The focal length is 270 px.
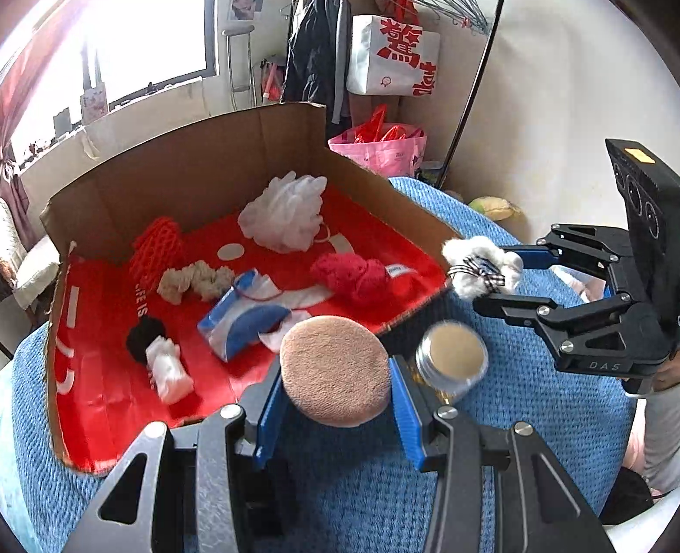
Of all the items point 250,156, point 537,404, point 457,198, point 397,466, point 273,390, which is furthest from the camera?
point 457,198

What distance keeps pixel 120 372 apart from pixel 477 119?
1142mm

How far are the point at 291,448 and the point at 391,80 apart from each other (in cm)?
100.5

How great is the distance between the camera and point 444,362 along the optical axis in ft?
0.416

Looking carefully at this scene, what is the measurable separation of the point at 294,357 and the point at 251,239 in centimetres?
22.8

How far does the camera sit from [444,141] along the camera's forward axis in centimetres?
92.7

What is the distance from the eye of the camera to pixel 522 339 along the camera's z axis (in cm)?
22.1

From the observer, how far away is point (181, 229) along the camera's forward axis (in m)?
0.301

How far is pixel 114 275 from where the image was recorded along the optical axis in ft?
0.807

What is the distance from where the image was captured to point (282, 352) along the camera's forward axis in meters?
0.108

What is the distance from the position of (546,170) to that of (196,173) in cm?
96.3

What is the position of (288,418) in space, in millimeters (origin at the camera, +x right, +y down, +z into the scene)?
(-37, 100, 168)

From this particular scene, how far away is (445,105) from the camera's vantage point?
32.82 inches

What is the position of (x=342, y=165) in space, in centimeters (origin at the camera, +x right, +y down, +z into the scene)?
(0.4, -13.5, 30.3)

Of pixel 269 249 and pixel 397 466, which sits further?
pixel 269 249

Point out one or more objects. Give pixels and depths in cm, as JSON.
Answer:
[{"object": "red-lined cardboard box", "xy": [199, 167], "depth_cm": 26.8}, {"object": "tan round puff", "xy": [336, 371], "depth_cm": 10.4}]

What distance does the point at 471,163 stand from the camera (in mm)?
889

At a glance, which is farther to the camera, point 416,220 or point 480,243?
point 416,220
